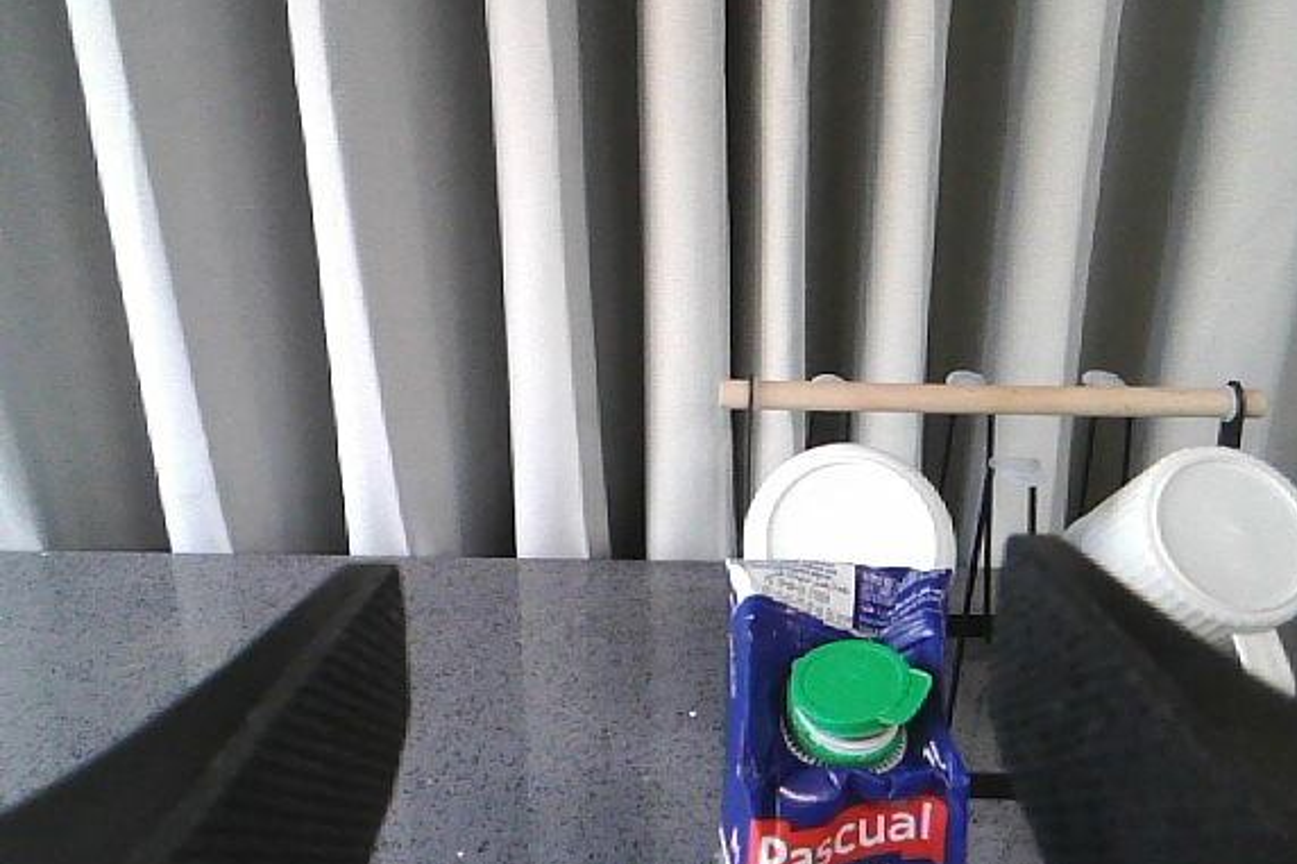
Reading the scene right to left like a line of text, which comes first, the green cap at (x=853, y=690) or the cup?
the cup
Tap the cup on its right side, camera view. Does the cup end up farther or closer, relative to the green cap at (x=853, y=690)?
closer
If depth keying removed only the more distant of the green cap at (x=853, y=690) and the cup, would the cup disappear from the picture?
yes
